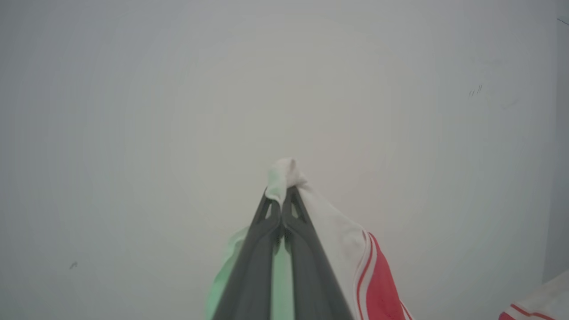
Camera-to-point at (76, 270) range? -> 18.9 cm
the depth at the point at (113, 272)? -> 19.6 cm
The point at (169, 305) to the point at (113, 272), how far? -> 6.0 cm
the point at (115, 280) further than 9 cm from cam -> Yes
